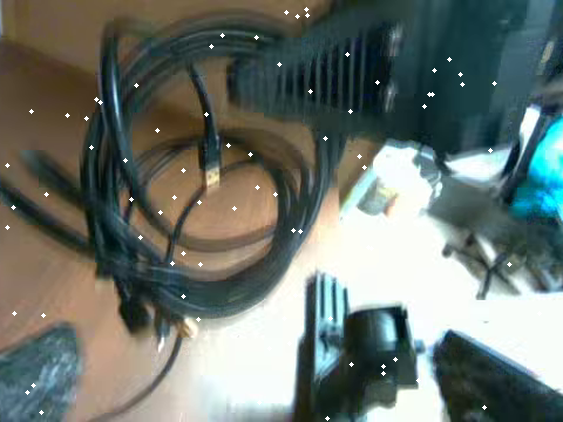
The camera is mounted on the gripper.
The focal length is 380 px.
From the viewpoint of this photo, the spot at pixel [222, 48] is six inches away.
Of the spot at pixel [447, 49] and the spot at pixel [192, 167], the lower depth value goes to the spot at pixel [447, 49].
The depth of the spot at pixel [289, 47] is six inches.
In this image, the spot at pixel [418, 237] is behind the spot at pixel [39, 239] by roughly ninety inches.
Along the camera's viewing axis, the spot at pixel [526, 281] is one hundred nine inches out.
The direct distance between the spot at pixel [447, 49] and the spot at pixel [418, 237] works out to one hundred nine inches.
